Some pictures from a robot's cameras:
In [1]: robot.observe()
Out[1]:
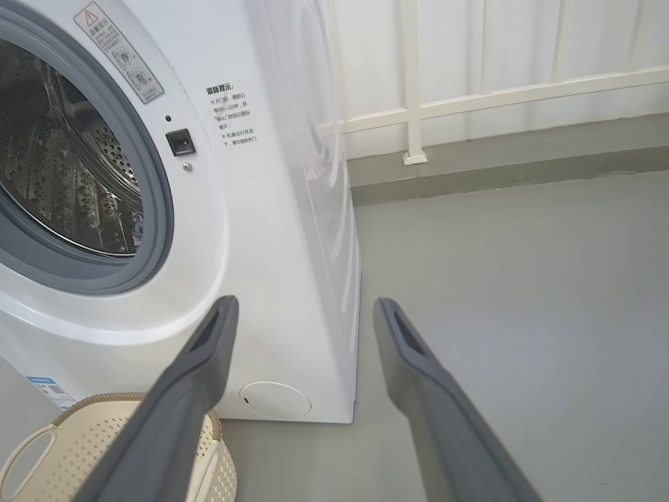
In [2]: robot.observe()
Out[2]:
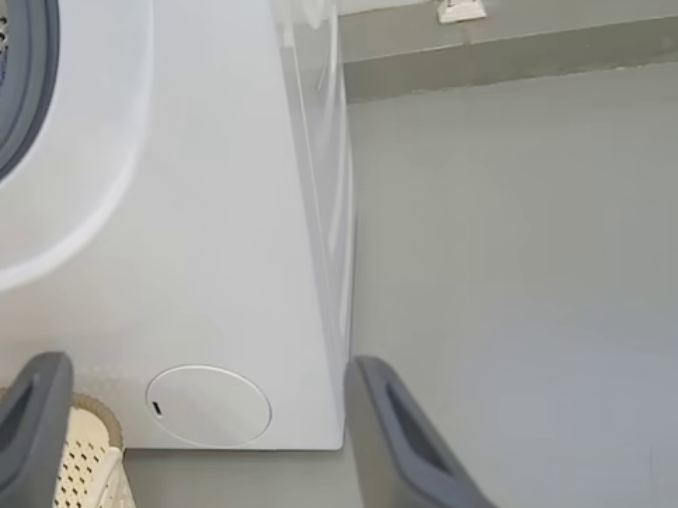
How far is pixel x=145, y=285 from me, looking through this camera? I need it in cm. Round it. approximately 47 cm
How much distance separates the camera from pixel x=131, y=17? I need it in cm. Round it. approximately 37 cm
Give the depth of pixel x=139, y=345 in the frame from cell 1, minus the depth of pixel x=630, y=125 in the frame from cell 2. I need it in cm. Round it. -57 cm
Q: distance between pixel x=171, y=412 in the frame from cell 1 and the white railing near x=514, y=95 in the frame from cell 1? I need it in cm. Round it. approximately 114 cm
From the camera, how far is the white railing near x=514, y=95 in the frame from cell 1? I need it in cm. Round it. approximately 97 cm
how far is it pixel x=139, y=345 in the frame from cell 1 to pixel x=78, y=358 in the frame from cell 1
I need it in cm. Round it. approximately 13 cm
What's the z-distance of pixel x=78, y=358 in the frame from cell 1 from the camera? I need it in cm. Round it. approximately 46 cm
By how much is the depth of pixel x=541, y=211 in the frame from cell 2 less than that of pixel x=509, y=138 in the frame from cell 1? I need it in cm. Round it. 25 cm
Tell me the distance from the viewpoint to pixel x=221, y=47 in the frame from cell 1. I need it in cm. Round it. approximately 23 cm
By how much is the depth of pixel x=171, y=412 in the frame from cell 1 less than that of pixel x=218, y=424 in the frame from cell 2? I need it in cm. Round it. 50 cm
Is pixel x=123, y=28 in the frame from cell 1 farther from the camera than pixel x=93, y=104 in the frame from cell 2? no
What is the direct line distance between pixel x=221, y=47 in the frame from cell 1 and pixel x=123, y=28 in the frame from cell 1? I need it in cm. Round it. approximately 8 cm
